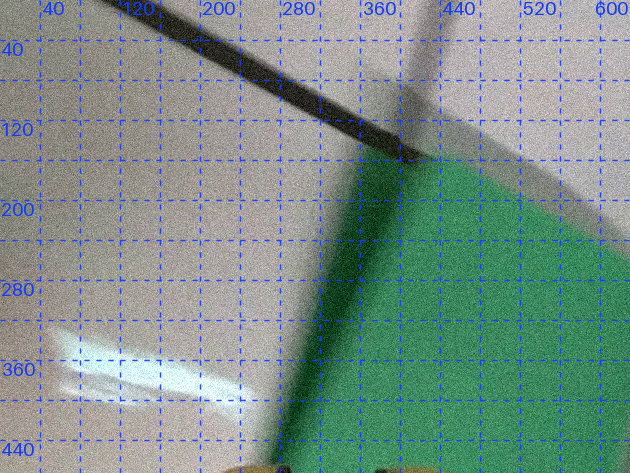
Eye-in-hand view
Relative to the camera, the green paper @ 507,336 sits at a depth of 6.9 inches.
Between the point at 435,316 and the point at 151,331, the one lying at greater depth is the point at 435,316.
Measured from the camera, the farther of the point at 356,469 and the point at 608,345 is the point at 608,345.
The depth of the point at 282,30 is 5.4 inches.
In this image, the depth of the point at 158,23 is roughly 4.9 inches.
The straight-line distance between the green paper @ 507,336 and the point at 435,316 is 0.8 inches.
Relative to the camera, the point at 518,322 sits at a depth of 7.0 inches.
